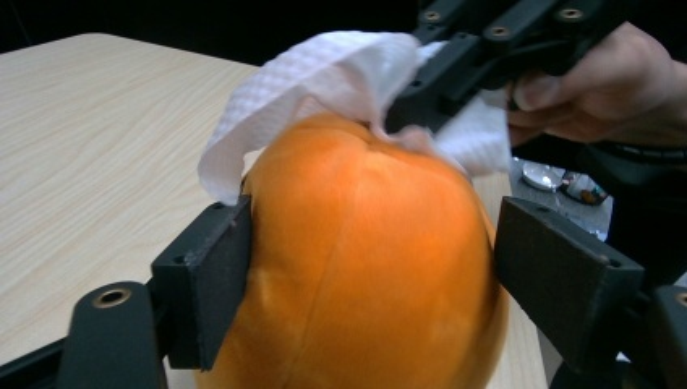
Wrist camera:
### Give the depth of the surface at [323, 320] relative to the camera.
roughly 3.1 in

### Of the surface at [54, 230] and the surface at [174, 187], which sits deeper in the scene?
the surface at [174, 187]

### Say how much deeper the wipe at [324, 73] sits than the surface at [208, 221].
roughly 0.8 in

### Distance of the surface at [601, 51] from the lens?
roughly 5.7 in

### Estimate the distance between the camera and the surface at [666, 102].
roughly 6.9 in

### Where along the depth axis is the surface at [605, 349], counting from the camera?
roughly 2.7 in

